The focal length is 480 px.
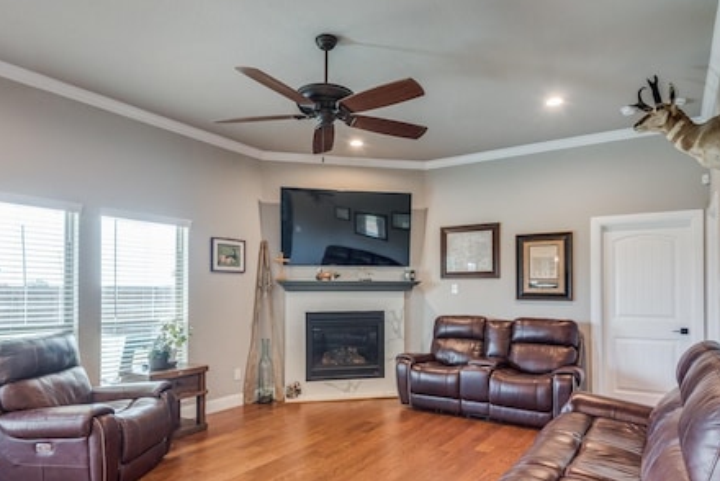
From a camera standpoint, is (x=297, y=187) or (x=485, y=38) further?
(x=297, y=187)

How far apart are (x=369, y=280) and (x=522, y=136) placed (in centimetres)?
233

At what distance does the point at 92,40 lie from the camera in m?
3.33

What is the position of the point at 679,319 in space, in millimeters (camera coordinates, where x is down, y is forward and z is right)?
(779, 4488, 3110)

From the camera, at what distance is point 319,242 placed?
18.7 feet

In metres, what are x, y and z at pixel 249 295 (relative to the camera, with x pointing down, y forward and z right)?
(0.64, 5.46, -1.25)

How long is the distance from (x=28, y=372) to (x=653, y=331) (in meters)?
5.32

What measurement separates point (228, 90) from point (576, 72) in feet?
8.97

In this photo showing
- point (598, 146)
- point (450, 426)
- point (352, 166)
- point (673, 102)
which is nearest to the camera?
point (673, 102)

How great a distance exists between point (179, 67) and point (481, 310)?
396 centimetres

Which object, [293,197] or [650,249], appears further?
[293,197]

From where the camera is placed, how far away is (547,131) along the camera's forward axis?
4.96m

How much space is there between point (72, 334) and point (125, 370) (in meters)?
0.63

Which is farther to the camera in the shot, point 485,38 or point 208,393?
point 208,393

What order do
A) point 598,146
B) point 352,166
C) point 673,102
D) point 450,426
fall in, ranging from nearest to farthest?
point 673,102, point 450,426, point 598,146, point 352,166

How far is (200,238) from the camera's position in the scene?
16.5ft

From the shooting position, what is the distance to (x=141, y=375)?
414 cm

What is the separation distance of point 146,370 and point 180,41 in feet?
9.13

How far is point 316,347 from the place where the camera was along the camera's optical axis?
218 inches

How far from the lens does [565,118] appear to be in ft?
15.0

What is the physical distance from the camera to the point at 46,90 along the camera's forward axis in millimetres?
3931

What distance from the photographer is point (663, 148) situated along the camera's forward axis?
4723mm

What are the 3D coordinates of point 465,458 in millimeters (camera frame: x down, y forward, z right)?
(1653, 3452, 799)
